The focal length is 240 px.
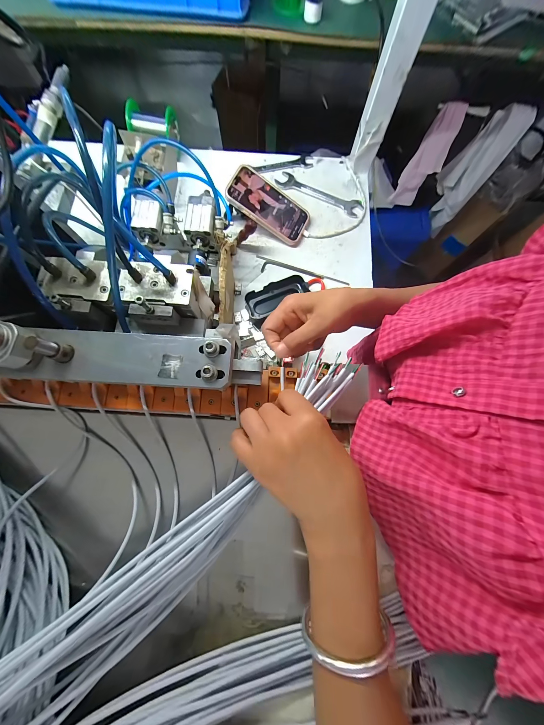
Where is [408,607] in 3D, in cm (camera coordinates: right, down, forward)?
(10.4, 18.7, 18.5)

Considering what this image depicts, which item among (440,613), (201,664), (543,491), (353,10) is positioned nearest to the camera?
(543,491)

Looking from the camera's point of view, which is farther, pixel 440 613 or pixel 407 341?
pixel 407 341

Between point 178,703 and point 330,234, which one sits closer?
point 178,703

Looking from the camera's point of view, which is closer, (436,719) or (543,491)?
(543,491)

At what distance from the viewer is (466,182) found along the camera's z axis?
73.2 cm

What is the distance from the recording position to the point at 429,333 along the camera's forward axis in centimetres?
21.0

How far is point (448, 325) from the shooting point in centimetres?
19.9

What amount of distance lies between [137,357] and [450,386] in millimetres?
257

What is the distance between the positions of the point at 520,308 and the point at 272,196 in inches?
16.19

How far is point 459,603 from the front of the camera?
157 millimetres

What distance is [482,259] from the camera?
97.5 centimetres

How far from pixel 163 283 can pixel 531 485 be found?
30.8 centimetres

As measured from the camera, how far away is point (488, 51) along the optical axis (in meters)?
0.400

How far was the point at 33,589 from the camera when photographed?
0.686 feet

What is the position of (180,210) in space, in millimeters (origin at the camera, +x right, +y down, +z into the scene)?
(-178, -296, 473)

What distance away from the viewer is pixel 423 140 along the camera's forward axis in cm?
68.0

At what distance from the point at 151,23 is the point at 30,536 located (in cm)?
72.7

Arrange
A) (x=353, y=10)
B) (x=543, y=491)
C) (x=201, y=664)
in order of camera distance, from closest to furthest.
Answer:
(x=543, y=491)
(x=201, y=664)
(x=353, y=10)

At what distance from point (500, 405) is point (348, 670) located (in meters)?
0.193

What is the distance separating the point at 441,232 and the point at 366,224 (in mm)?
654

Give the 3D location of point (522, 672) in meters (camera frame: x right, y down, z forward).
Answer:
(0.116, 0.144, 0.113)

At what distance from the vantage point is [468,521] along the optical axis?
5.83 inches
